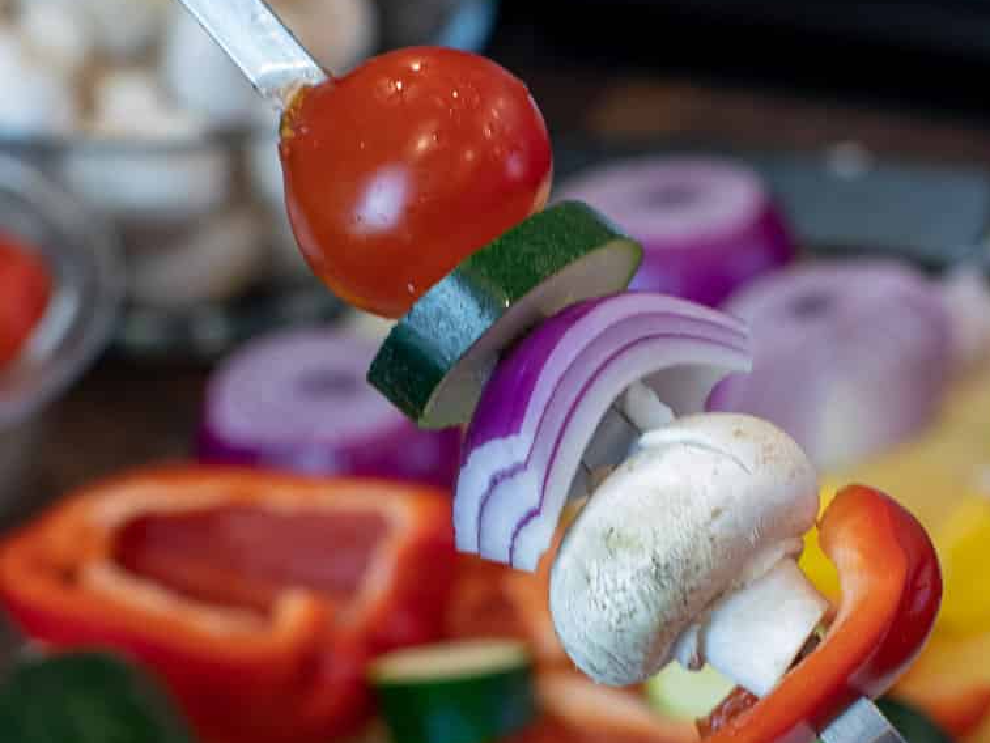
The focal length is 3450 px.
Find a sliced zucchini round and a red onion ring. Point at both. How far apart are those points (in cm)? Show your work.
Sliced zucchini round: pixel (497, 308), depth ~ 48.4 cm
Red onion ring: pixel (576, 408), depth ~ 49.3 cm
Difference across the image ~ 1.8 cm
Depth difference = 49.3 - 48.4 = 0.9 cm
Total distance = sqrt(difference across the image**2 + depth difference**2) = sqrt(1.8**2 + 0.9**2) = 2.0 cm
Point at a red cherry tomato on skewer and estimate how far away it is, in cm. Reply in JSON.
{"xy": [409, 172], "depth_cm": 49.4}
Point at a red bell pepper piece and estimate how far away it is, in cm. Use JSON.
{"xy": [841, 654], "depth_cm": 48.3}
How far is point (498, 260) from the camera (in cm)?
48.9
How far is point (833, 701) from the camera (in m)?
0.49
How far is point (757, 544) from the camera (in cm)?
49.3
